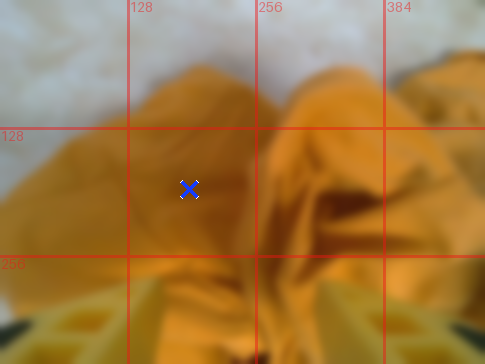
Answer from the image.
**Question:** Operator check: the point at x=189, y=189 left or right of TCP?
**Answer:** left

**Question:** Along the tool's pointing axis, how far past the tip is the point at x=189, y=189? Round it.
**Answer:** 4 inches

